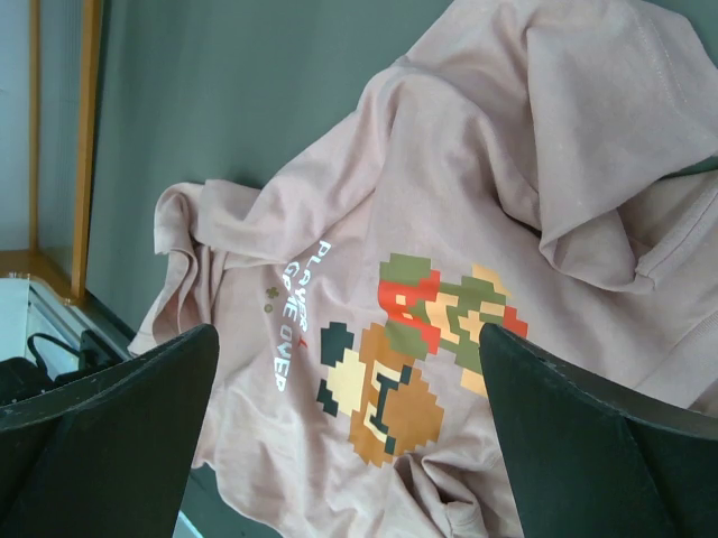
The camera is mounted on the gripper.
how far away is point (229, 296) from point (173, 111)
Measure in cm. Return JSON.
Answer:
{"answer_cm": 20.4}
Say how far point (690, 371) is from point (638, 517). Measure in cm. Return JSON.
Answer:
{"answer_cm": 18.6}
Tell me the distance between point (431, 323) and point (100, 364). Measure in cm. Return JSON.
Answer:
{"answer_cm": 50.0}
what depth is point (229, 296) at
Measure in cm. Return JSON.
Answer:
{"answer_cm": 42.3}
